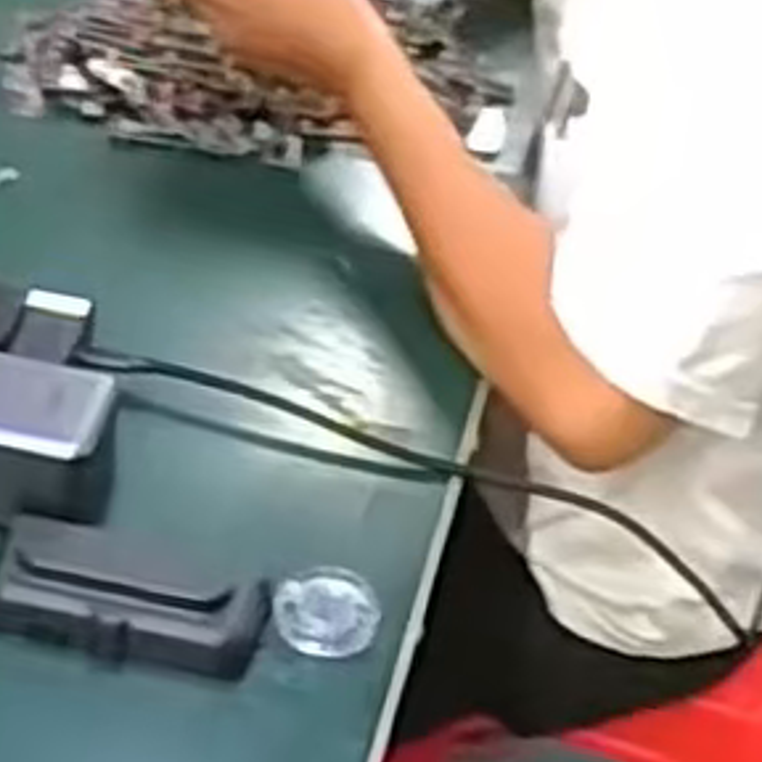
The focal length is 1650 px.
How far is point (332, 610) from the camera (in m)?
0.65
